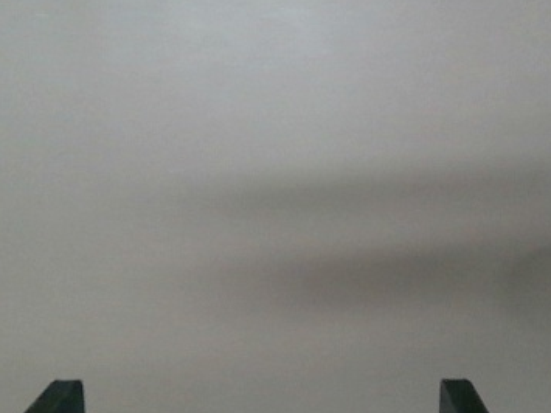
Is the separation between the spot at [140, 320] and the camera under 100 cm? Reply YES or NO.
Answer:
YES
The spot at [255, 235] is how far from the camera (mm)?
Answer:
Approximately 547 mm.
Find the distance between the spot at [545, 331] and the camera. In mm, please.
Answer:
Its depth is about 553 mm.
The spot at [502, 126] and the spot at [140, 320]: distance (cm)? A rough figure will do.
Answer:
My estimate is 37 cm.
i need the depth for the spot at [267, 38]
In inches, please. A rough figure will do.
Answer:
About 20 in.
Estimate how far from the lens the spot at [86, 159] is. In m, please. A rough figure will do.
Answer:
Roughly 0.54 m.
